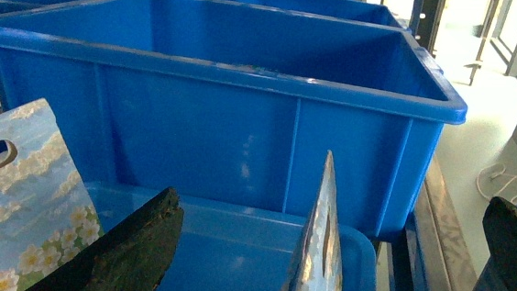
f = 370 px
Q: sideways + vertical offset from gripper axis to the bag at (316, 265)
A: 0.1 inches left, 3.4 inches down
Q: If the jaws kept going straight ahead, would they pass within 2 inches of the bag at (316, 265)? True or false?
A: False
